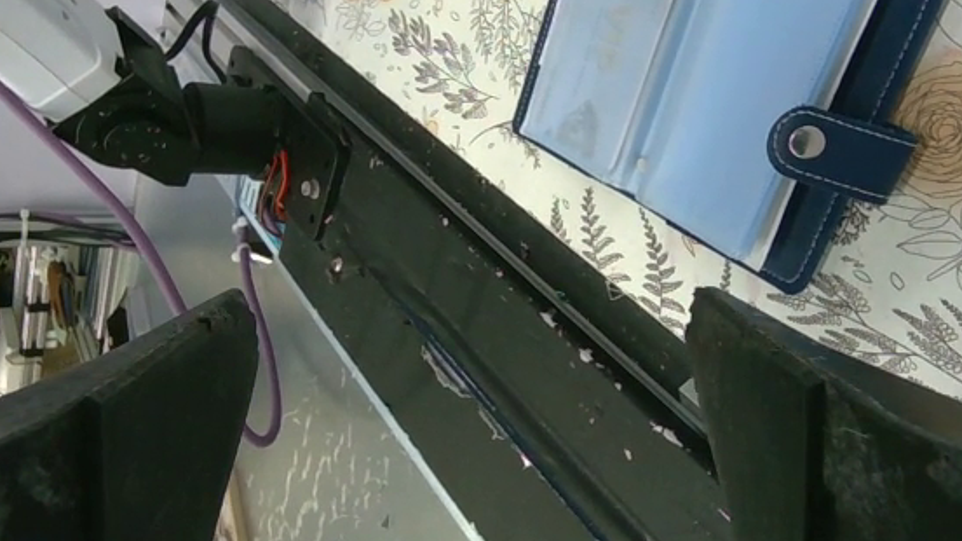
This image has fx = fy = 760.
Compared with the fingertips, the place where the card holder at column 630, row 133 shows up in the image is higher.
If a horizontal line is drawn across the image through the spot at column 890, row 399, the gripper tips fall above it.
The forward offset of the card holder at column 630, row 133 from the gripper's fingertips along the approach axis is 5.0 in.
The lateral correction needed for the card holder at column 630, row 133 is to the right.
